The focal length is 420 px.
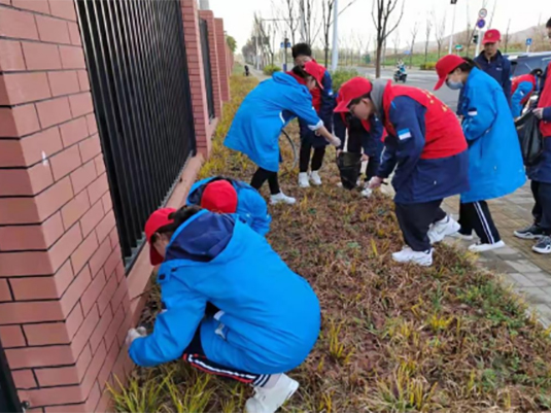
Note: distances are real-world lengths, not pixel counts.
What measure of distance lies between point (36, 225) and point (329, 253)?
8.10 ft

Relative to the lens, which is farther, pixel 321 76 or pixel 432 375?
pixel 321 76

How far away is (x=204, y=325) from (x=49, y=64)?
1.18 m

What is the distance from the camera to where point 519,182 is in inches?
132

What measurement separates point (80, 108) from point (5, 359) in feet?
3.06

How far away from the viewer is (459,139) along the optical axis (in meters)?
2.95

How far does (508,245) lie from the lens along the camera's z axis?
3.82 m

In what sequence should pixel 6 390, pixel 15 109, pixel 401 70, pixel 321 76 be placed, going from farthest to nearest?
pixel 401 70 > pixel 321 76 > pixel 6 390 > pixel 15 109

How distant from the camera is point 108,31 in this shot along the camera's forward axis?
269 centimetres

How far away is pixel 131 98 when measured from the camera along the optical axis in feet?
10.0

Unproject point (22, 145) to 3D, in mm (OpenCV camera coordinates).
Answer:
(-718, -172, 1226)

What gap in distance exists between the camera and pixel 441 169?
116 inches

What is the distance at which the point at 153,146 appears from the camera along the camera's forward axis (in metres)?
3.61

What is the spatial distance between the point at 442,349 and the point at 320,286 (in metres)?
0.93

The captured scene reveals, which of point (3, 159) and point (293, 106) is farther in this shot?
point (293, 106)

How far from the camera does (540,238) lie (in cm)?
373

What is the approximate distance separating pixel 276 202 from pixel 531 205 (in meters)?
2.91

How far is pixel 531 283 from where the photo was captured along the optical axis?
3187 millimetres

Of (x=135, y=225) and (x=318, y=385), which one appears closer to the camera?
(x=318, y=385)

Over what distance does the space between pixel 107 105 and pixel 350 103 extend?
5.07 ft

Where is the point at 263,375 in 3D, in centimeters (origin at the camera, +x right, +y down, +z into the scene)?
(-5, 74, 185)

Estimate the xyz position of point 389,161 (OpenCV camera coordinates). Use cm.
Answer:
(87, -34, 320)

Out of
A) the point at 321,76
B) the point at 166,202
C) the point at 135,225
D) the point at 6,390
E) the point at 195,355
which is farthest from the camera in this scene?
the point at 321,76
